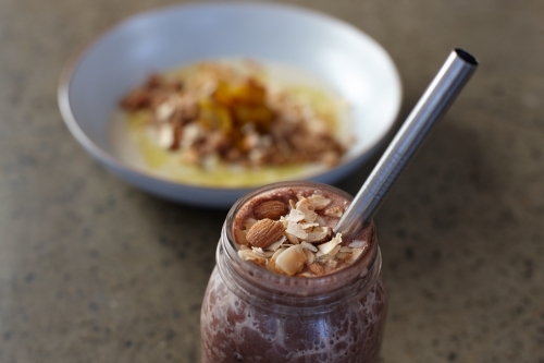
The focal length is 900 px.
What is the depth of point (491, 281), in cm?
56.7
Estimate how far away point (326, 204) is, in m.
0.423
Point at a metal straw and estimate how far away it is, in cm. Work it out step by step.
Position in the image: (409, 140)
Endpoints: (344, 233), (468, 55)
Apparent span = √((468 − 344)² + (233 − 55)²) = 217 px
Actual span ≈ 9.3 cm
Depth = focal length × actual span ÷ apparent span = 900 × 9.3 ÷ 217 = 38.6 cm
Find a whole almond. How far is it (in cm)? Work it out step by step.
Position in the image: (264, 232)
Endpoints: (247, 240), (282, 226)
Apparent span = √((282 − 247)² + (240 − 226)²) = 38 px
Actual span ≈ 1.7 cm
Depth = focal length × actual span ÷ apparent span = 900 × 1.7 ÷ 38 = 40.3 cm
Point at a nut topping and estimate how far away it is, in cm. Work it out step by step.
Position in the image: (297, 237)
Endpoints: (234, 231), (368, 244)
Apparent span = √((368 − 234)² + (244 − 231)²) = 135 px
Actual span ≈ 6.0 cm
Depth = focal length × actual span ÷ apparent span = 900 × 6.0 ÷ 135 = 40.0 cm
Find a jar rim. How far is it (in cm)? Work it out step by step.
Position in the image: (298, 283)
Endpoints: (222, 244), (376, 275)
Apparent span = √((376 − 222)² + (275 − 244)²) = 157 px
Actual span ≈ 6.8 cm
Depth = focal length × actual span ÷ apparent span = 900 × 6.8 ÷ 157 = 39.0 cm
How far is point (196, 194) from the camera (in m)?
0.567
